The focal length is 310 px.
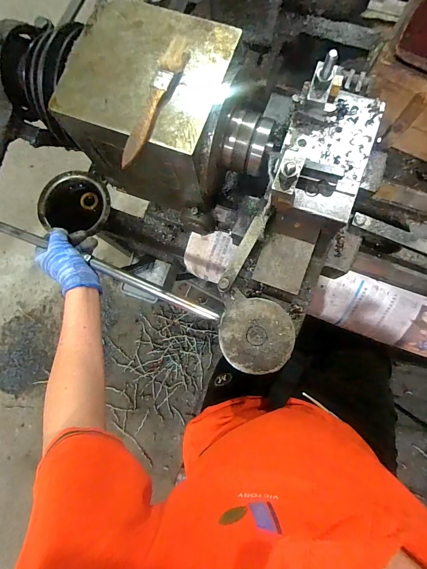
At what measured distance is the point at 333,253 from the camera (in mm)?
452

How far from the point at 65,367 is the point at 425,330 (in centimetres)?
57.7

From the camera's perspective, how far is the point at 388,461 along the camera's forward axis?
0.533 m

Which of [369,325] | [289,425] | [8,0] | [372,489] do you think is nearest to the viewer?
[372,489]

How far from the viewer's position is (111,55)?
0.344 metres

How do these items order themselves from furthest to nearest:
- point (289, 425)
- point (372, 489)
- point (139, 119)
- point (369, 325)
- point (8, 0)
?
point (8, 0) → point (369, 325) → point (289, 425) → point (139, 119) → point (372, 489)

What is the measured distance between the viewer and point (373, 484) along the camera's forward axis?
30.0cm

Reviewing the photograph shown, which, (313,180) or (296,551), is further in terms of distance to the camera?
(313,180)

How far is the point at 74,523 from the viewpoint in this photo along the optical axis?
231 mm

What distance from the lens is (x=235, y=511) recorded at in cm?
23.4

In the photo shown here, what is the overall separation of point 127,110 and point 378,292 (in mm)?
479

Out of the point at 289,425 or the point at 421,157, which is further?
the point at 421,157

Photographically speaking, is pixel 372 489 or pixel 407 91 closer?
pixel 372 489

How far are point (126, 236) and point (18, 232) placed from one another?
199 millimetres

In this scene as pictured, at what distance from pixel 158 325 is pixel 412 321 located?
3.195ft

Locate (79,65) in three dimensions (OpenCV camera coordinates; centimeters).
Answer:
(-14.9, -24.5, 34.7)

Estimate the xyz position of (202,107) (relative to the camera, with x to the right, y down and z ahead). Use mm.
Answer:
(-12, -186, 327)

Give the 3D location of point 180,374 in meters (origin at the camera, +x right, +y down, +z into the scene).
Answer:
(-0.134, 0.370, 1.279)

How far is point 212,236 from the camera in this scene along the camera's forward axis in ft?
1.920

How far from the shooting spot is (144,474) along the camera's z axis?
0.302 meters

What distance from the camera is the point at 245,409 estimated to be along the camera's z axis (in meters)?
0.538

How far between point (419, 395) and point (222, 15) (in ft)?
4.460

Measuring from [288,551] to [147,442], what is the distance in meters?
1.234
